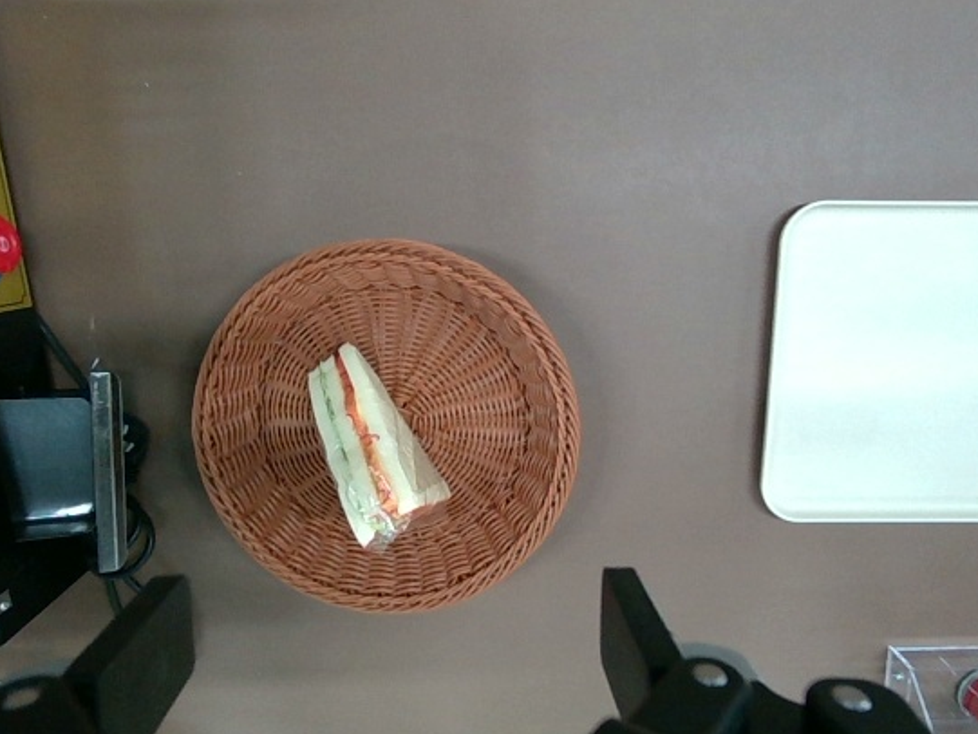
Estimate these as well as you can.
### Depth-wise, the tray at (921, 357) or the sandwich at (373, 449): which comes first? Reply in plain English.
The sandwich, by the look of it.

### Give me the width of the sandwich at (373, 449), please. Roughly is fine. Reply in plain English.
About 6 cm, judging by the image.

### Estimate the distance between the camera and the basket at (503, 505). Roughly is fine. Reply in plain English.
The depth is 57 cm.

